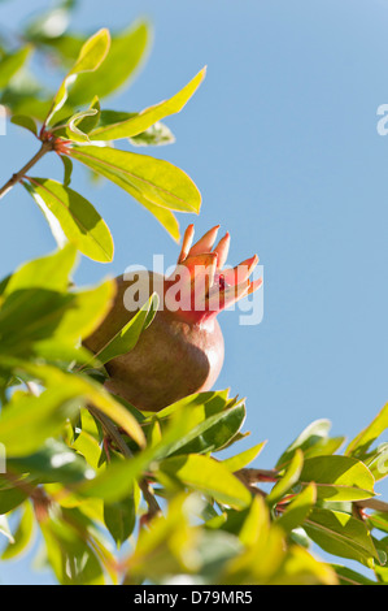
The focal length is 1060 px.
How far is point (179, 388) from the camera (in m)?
0.536
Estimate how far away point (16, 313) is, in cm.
38.3
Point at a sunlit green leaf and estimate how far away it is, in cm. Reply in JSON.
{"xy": [143, 177], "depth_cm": 54.3}
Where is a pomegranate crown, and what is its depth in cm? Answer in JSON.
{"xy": [208, 277], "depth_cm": 55.9}
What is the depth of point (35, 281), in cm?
38.3
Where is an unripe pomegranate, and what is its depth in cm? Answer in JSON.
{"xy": [175, 324], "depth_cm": 54.2}
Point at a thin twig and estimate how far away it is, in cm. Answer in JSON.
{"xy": [127, 454], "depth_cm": 46.0}
